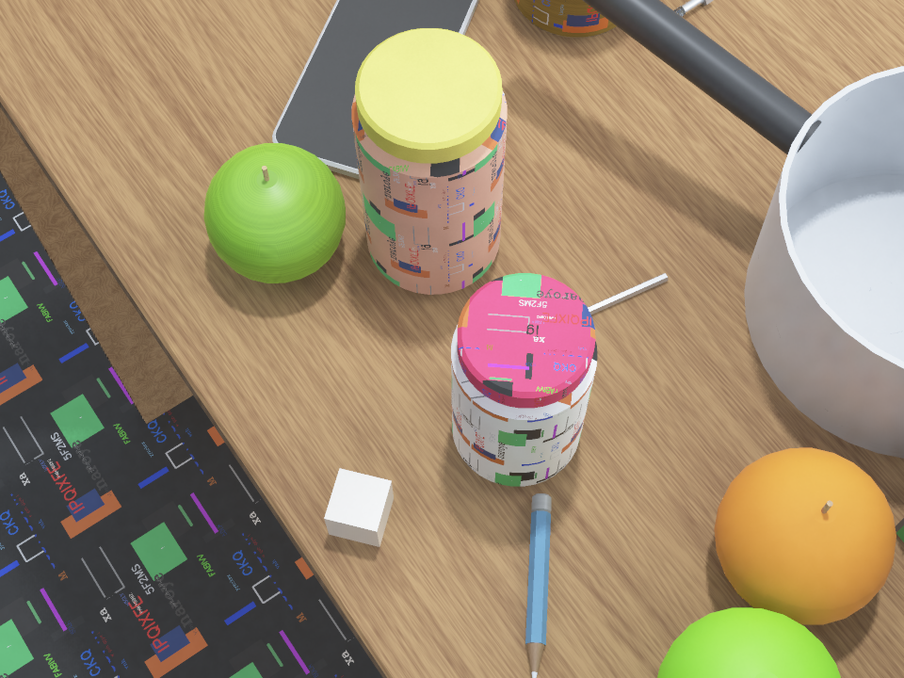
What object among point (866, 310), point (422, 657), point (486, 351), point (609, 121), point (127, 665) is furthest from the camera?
point (127, 665)

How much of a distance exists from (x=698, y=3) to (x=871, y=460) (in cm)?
28.3

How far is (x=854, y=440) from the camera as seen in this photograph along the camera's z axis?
25.83 inches

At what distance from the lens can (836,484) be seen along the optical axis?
1.895 feet

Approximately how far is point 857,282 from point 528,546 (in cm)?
22.3

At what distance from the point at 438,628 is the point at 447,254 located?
0.586 feet

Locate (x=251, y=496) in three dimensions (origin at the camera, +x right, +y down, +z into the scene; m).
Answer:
(-0.233, 0.184, 1.561)

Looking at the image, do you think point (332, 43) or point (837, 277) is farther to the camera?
point (332, 43)

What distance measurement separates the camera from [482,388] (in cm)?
56.0

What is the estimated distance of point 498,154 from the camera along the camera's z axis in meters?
0.606

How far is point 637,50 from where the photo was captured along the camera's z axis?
76.3cm

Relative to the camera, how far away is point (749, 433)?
2.177 feet

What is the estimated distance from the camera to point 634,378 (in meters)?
0.676

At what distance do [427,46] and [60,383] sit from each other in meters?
1.144

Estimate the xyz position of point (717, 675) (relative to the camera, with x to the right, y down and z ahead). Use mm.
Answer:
(108, 137, 545)

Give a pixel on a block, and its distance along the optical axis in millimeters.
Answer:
[359, 508], 622 millimeters

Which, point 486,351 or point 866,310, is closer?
point 486,351

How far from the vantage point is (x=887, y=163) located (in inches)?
28.05
